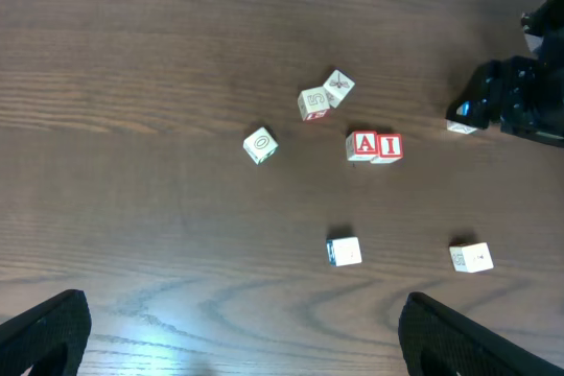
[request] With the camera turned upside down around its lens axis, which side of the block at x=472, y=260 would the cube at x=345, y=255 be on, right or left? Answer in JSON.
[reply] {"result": "right"}
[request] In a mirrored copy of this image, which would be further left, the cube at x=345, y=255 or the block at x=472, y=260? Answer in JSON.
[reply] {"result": "the block"}
